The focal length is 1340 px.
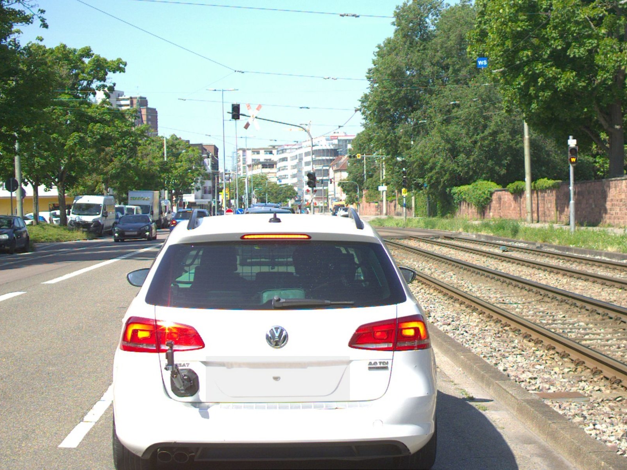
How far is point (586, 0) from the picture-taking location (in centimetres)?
6113

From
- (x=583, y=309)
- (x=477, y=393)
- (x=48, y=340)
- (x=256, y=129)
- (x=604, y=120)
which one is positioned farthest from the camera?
(x=256, y=129)

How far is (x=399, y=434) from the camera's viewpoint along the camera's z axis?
6.14 meters

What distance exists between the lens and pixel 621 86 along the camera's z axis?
190 feet

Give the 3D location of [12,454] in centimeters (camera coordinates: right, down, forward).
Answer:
(-181, 131, 811)

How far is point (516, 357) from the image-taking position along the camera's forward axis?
12724 millimetres

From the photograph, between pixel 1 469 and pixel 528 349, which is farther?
pixel 528 349

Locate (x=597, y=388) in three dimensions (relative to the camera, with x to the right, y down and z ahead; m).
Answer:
(2.28, 1.22, 10.76)

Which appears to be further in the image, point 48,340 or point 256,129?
point 256,129

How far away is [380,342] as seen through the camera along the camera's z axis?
6.24 m

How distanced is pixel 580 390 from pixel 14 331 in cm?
768

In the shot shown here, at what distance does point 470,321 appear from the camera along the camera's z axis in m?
16.5

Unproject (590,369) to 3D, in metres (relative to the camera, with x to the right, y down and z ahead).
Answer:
(2.52, 1.21, 12.17)

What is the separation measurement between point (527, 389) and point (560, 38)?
45.7 metres

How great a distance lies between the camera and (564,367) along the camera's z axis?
12.2 metres

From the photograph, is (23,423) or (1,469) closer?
(1,469)

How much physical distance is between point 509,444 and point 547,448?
25cm

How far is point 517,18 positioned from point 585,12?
117 inches

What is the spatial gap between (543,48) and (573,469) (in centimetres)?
4870

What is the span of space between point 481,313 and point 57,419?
31.4 feet

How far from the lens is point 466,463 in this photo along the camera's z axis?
7871 millimetres

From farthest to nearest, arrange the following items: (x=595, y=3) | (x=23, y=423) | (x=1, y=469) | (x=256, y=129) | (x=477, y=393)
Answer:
(x=256, y=129), (x=595, y=3), (x=477, y=393), (x=23, y=423), (x=1, y=469)

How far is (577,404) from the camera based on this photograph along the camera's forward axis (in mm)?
9610
